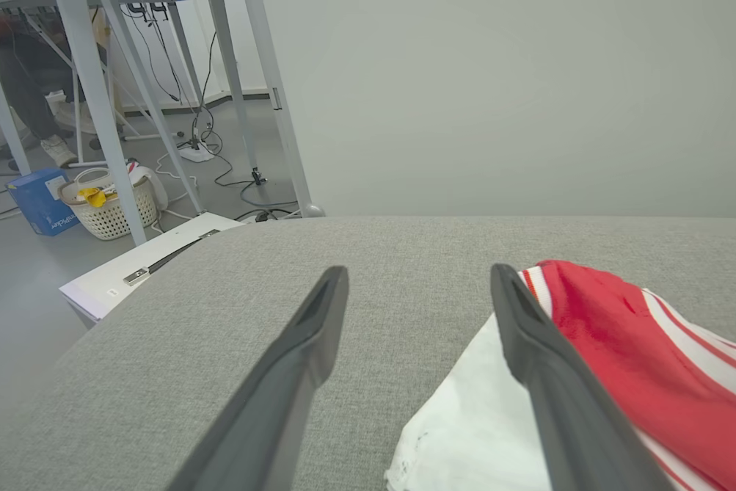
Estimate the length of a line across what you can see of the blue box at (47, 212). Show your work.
Real span ≈ 19.4 cm
Opposite edges: (33, 172), (55, 235)
Span in pixels = sqrt((55 - 33)^2 + (235 - 172)^2) = 67 px
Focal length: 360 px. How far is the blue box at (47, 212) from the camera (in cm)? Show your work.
Depth = focal length * real span / span in pixels = 360 * 19.4 / 67 = 104.2 cm
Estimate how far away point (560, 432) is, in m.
0.065
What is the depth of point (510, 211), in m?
0.599
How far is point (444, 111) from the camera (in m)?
0.528
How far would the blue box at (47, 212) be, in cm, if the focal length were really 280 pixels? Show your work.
Depth = focal length * real span / span in pixels = 280 * 19.4 / 67 = 81.1 cm
